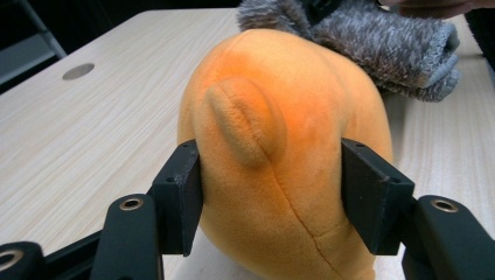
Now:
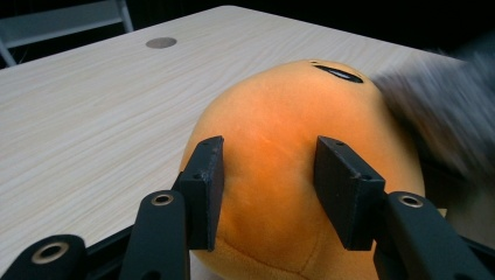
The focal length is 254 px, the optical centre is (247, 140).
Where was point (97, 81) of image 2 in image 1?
[14, 132]
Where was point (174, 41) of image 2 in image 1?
[92, 66]
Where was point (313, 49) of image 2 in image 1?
[231, 34]
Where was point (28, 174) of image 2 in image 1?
out of view
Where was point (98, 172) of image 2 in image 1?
[24, 229]
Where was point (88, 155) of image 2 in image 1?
[11, 215]
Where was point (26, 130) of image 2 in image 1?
out of view
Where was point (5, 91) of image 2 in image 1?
out of view
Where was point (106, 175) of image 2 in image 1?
[33, 230]
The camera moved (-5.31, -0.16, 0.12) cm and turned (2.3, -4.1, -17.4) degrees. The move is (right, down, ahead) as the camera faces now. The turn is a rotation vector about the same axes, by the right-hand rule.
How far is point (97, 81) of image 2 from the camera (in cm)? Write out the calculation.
In image 1: (14, 132)
Lens distortion: small
With the camera's turn undone = (14, 132) rotated by (-2.3, 4.1, 17.4) degrees = (57, 80)
Parallax in x = 57 - 97 = -40 px
Pixels from centre = 57 - 247 = -190 px
Depth = (focal length * move right - pixels from centre * move ahead) / parallax = (254 * (-5.31) - (-190) * 0.12) / (-40) = (-1348.74 - (-22.8)) / (-40) = -1325.94 / (-40) = 33.1 cm
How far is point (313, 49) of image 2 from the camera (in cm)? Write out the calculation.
In image 1: (231, 34)
Lens distortion: small
With the camera's turn undone = (231, 34) rotated by (-2.3, 4.1, 17.4) degrees = (279, 48)
Parallax in x = 279 - 313 = -34 px
Pixels from centre = 279 - 247 = 32 px
Depth = (focal length * move right - pixels from centre * move ahead) / parallax = (254 * (-5.31) - 32 * 0.12) / (-34) = (-1348.74 - 3.84) / (-34) = -1352.58 / (-34) = 39.8 cm
